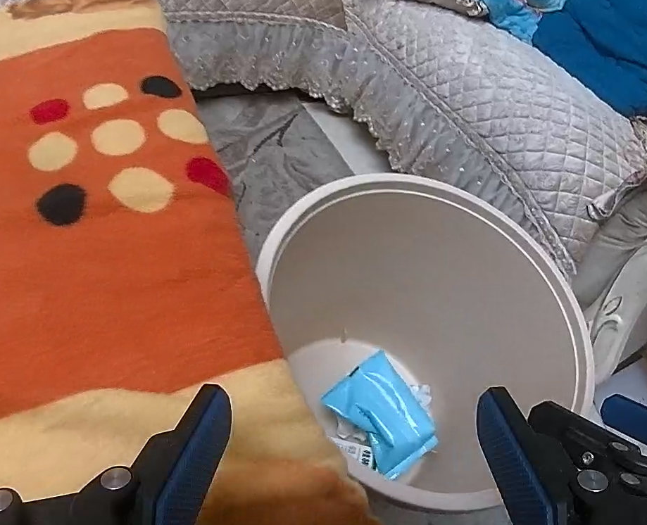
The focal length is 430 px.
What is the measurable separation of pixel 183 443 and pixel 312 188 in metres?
0.92

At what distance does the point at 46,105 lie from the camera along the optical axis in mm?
236

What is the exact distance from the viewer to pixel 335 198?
13.15 inches

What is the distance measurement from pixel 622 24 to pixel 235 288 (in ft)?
3.59

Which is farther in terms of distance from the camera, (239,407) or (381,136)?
(381,136)

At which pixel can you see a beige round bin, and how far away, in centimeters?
[500,264], 37.4 centimeters

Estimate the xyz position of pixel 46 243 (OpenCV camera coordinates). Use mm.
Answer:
(-130, -11, 173)

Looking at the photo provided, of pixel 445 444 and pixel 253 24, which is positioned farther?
pixel 253 24

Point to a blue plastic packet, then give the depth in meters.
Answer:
(380, 410), 0.431 meters

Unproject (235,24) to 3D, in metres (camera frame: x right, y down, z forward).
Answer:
(-0.220, -0.577, 0.927)

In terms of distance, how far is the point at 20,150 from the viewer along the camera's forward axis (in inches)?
8.13

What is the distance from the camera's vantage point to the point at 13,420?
0.12m

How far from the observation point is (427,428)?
1.400ft

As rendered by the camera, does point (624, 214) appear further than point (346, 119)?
No

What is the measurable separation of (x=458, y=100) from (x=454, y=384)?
1.746ft

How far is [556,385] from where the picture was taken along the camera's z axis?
30.7 cm

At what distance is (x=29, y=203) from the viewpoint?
0.18 metres

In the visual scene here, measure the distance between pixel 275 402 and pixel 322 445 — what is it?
0.02m

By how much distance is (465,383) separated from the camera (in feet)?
1.46
